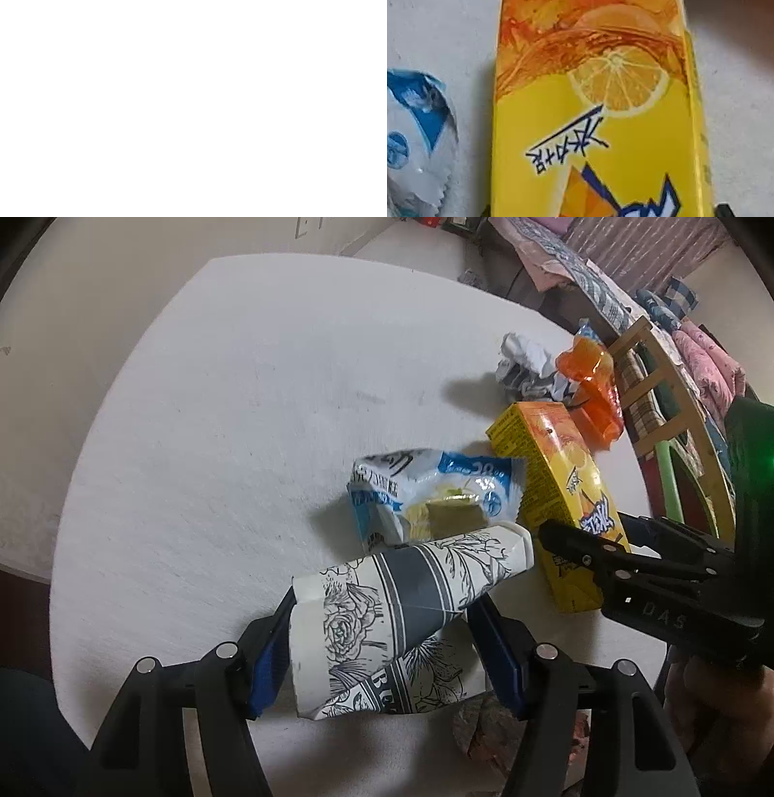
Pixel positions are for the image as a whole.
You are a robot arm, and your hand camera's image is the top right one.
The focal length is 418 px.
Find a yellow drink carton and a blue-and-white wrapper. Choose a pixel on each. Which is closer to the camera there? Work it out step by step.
Yellow drink carton: pixel (597, 123), depth ~ 10.7 cm
Blue-and-white wrapper: pixel (388, 117), depth ~ 12.9 cm
Compare the depths: 10.7 < 12.9
Answer: yellow drink carton
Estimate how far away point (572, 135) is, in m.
0.11
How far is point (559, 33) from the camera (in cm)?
11.8
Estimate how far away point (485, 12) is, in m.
0.18
